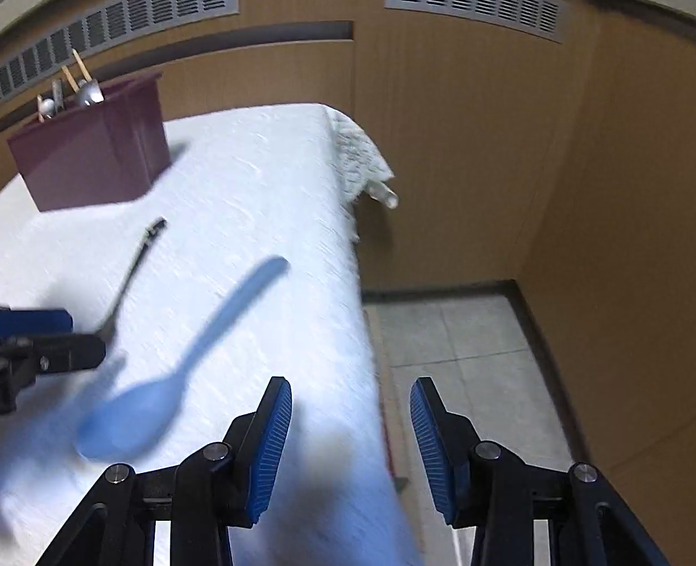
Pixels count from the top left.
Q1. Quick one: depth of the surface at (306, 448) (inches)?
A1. 5.3 in

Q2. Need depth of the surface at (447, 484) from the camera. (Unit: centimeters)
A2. 6.9 cm

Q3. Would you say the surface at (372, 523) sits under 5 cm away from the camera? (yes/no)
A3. No

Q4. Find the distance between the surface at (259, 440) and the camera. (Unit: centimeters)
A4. 8.2 cm

